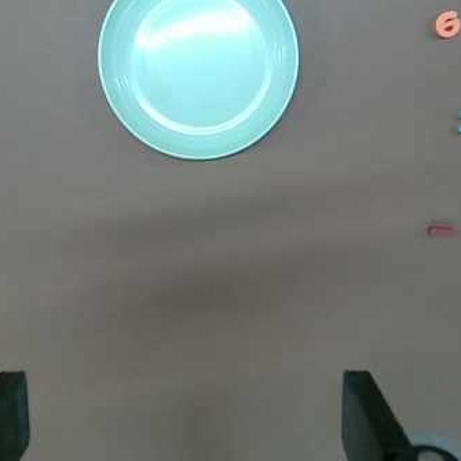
fingertip plane to the green plate at pixel (198, 44) (millimeters):
394
in-hand camera vertical offset from the gripper's centerline to the green plate at pixel (198, 44) (millimeters; positive means down):
-167
